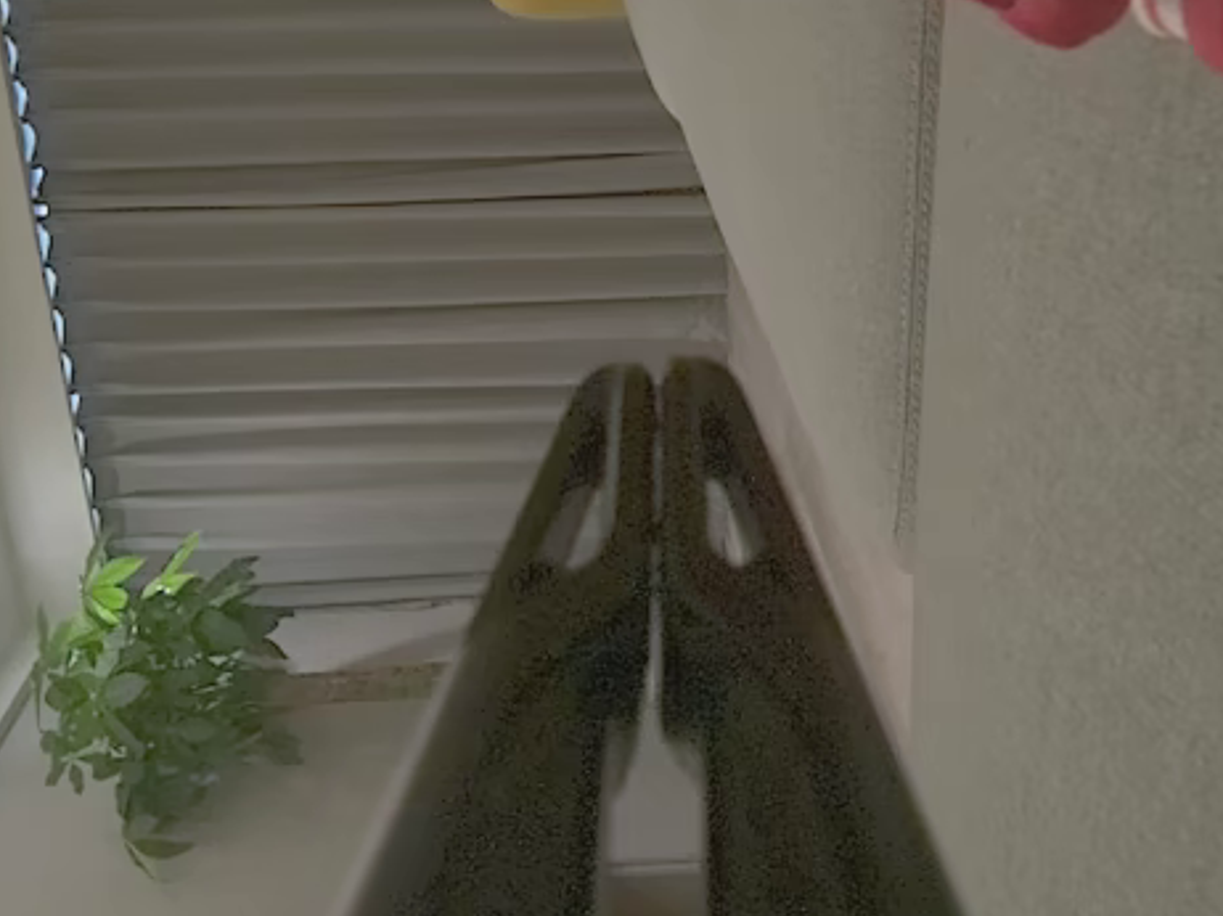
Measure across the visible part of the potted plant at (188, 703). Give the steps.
Physical size ~ 55.1 cm
Edge pixels: (47, 719), (266, 695)
Apparent size = sqrt((266 - 47)**2 + (719 - 695)**2) = 220 px
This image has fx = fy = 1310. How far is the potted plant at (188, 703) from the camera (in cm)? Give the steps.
Distance from the camera = focal length * physical size / apparent size = 1310 * 55.1 / 220 = 328.1 cm
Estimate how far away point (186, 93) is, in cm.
370.4
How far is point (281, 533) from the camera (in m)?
4.202
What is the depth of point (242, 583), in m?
3.498
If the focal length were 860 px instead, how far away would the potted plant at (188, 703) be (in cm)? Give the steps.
Distance from the camera = focal length * physical size / apparent size = 860 * 55.1 / 220 = 215.4 cm
